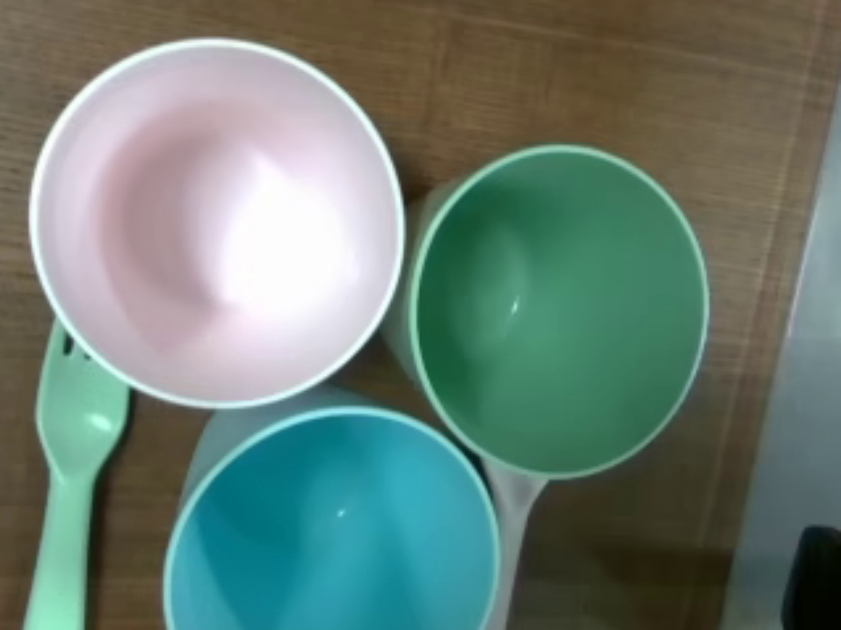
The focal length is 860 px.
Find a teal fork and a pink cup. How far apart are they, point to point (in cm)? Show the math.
Teal fork: at (83, 394), depth ≈ 24.6 cm
Pink cup: at (217, 199), depth ≈ 25.4 cm
Gap in the image plane ≈ 6.8 cm
Depth gap = 25.4 - 24.6 = 0.8 cm
Distance = sqrt(gap in the image plane^2 + depth gap^2) = sqrt(6.8^2 + 0.8^2) = 6.8 cm
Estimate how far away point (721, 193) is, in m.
0.301
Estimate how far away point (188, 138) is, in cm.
25.1
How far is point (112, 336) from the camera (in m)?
0.187
